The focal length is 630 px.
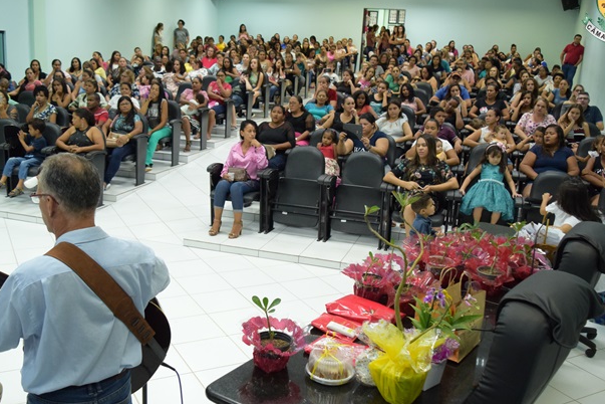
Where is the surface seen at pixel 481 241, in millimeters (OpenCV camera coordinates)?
(932, 209, 3343)

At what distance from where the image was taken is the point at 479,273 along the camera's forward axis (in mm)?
3162

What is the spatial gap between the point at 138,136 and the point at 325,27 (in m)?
15.1

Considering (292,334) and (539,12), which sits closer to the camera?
(292,334)

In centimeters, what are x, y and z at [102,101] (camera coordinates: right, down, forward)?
(-345, -174, 1073)

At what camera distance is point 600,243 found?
3197 millimetres

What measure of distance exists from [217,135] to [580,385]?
848cm

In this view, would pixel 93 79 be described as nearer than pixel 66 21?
Yes

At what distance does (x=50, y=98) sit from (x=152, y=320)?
9017 millimetres

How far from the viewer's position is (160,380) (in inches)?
146

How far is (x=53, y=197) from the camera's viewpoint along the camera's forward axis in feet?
6.08

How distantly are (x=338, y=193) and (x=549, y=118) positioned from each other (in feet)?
11.6

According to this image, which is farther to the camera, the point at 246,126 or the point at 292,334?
the point at 246,126

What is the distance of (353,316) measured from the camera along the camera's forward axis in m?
2.69

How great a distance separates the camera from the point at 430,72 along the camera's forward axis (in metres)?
13.8

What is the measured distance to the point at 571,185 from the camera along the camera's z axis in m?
4.39

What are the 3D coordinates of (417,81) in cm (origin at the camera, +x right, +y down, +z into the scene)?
(229, -239, 1276)

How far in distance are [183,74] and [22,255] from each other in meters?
7.95

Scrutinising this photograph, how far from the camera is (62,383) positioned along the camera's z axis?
184cm

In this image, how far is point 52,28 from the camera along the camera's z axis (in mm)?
13362

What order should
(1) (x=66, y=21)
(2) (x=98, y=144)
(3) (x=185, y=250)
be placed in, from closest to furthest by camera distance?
(3) (x=185, y=250), (2) (x=98, y=144), (1) (x=66, y=21)

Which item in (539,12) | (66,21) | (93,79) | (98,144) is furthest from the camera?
(539,12)

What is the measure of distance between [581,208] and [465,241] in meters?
1.47
